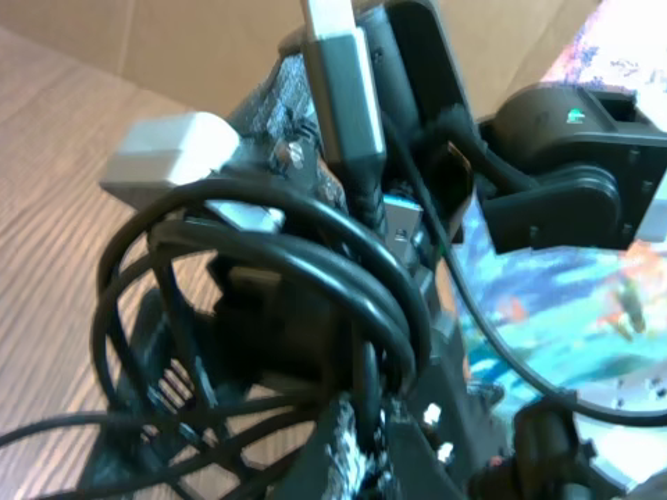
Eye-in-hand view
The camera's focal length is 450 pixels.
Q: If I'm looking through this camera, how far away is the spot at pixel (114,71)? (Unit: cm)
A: That's 72.5 cm.
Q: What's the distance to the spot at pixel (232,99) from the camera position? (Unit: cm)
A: Roughly 74.3 cm from the viewpoint.
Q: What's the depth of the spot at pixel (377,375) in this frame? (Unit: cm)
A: That's 10.6 cm.
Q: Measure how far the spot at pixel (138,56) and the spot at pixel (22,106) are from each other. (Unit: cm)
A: About 18.6 cm, straight-line.
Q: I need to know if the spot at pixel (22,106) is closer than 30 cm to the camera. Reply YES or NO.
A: NO.
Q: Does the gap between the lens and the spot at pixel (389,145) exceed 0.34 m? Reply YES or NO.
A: NO.
